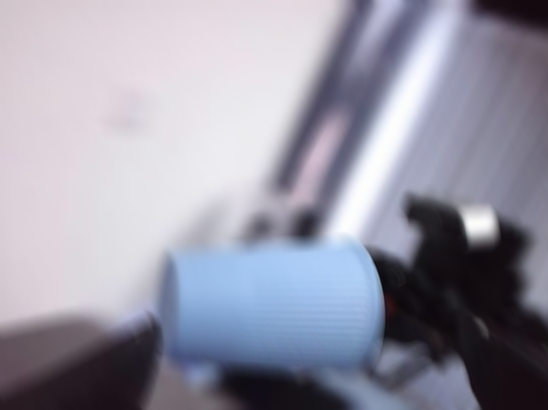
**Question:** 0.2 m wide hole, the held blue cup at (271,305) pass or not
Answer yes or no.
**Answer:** Yes.

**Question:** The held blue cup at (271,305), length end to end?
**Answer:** 0.122 m.

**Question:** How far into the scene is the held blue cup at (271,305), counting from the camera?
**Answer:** 0.239 m.

